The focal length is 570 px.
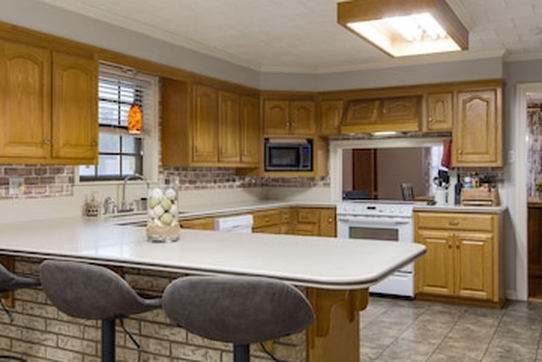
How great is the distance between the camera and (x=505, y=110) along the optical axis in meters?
5.71

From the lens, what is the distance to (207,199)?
5.84 metres

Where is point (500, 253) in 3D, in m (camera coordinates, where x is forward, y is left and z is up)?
(5.46, -2.14, -0.67)

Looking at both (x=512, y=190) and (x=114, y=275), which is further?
(x=512, y=190)

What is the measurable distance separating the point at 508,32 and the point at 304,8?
189 centimetres

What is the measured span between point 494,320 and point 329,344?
3.08 metres

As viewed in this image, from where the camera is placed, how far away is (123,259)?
83.2 inches

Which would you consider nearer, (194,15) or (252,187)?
(194,15)

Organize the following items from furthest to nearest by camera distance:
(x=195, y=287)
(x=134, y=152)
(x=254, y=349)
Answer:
(x=134, y=152)
(x=254, y=349)
(x=195, y=287)

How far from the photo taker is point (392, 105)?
603 cm

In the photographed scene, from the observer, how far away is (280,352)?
215cm

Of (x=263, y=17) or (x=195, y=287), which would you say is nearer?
(x=195, y=287)

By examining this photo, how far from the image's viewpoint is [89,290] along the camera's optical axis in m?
1.97

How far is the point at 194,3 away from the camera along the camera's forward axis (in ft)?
12.6

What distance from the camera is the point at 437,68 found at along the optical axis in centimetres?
577

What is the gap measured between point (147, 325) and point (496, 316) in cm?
365

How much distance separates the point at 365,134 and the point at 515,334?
2634 mm

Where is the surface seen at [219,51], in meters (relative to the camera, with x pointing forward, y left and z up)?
(5.38, 0.49, 1.24)

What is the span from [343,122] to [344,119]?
4cm

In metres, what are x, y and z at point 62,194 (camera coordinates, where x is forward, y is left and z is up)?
(4.04, 1.52, -0.10)

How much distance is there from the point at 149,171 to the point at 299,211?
72.5 inches

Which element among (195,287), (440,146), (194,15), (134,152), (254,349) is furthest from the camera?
(440,146)

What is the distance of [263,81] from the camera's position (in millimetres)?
6222
